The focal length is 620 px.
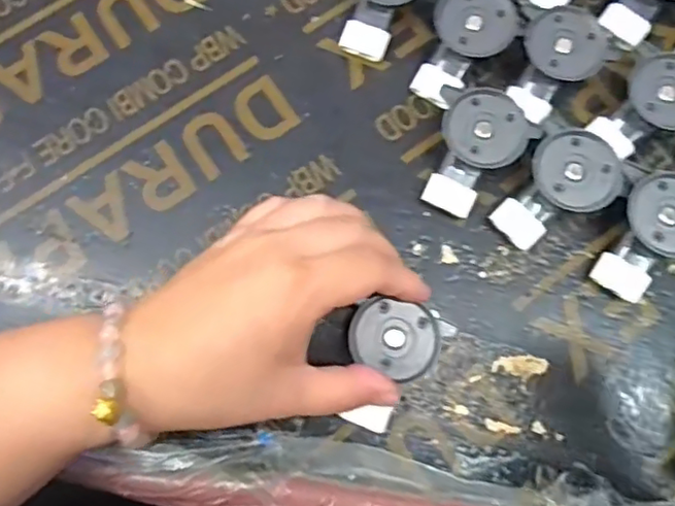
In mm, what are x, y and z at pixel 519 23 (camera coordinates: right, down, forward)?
(101, -128, 341)

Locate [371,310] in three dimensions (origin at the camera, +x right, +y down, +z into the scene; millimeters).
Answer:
(16, 27, 314)

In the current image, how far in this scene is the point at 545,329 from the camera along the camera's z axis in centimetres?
34.2

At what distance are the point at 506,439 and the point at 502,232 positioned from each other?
4.19 inches

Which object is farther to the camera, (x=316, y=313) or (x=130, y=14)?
(x=130, y=14)

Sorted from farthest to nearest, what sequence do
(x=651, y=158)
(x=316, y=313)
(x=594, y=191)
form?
(x=651, y=158), (x=594, y=191), (x=316, y=313)

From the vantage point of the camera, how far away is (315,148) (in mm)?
353

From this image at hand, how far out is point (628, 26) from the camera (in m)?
0.360

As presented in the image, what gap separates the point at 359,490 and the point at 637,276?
18.0cm

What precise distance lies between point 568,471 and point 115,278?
0.833ft

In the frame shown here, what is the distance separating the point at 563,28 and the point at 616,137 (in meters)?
0.067

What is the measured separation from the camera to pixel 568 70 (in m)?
0.340

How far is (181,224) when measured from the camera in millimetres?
343

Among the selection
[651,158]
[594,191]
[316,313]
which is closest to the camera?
[316,313]

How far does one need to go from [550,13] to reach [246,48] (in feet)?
0.570

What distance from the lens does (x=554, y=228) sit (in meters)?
0.353

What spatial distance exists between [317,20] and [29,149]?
18.5 centimetres

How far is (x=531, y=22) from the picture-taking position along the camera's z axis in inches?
13.42

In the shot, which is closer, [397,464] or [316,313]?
[316,313]

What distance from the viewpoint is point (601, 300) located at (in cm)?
34.6

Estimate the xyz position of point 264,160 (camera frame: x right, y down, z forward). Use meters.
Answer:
(-0.042, -0.054, 0.352)

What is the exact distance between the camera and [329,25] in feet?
1.200

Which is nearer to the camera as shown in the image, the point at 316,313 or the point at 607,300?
the point at 316,313
